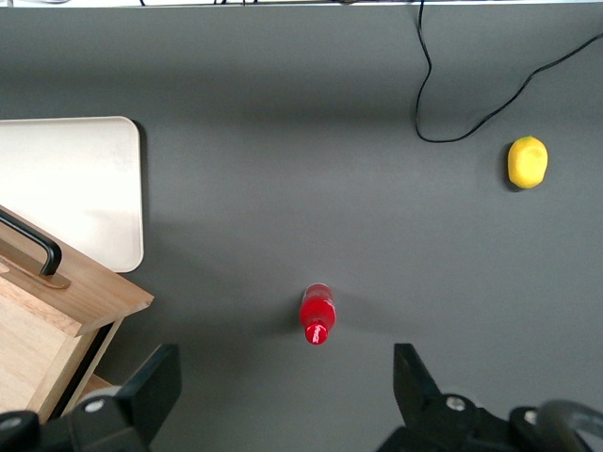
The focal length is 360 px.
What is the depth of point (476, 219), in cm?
61.2
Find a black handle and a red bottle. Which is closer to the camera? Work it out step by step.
Black handle: at (53, 250), depth ≈ 36.8 cm
Red bottle: at (317, 311), depth ≈ 48.3 cm
Compare the depths: 36.8 < 48.3
Closer: black handle
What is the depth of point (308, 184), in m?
0.619
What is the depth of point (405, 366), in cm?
12.0
